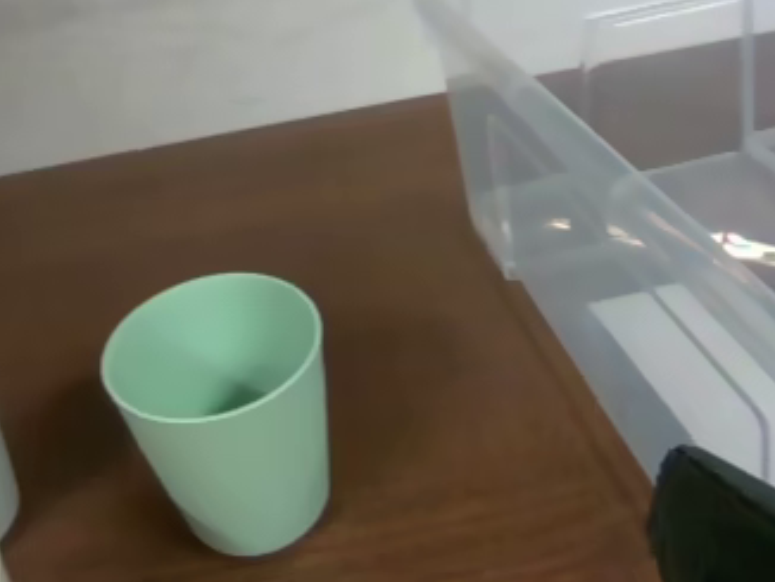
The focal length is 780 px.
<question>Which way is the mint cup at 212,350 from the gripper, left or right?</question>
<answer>left</answer>
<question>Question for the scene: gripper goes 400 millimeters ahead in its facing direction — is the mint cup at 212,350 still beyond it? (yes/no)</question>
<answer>no</answer>
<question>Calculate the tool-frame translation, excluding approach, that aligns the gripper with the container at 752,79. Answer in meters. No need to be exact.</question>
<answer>right 0.26 meters, down 0.05 meters</answer>
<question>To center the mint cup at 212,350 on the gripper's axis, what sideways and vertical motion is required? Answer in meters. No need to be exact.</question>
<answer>left 0.03 meters, down 0.11 meters</answer>
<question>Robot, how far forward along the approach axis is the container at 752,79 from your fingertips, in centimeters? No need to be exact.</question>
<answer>36 centimeters</answer>
